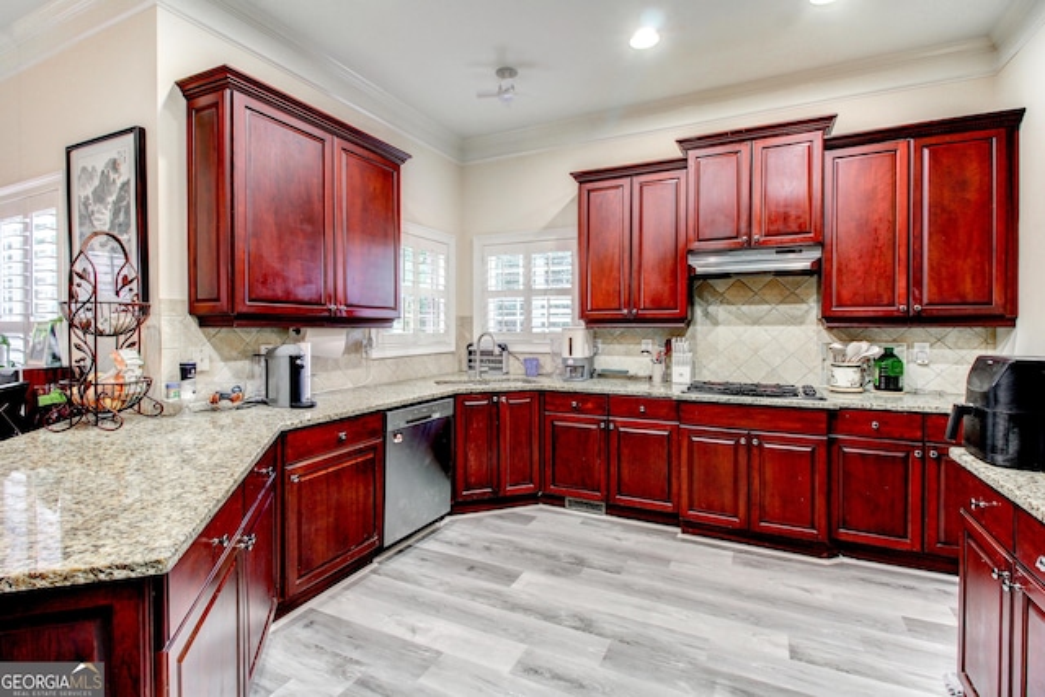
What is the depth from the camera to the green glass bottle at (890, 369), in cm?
339.1
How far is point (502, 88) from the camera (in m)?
3.637
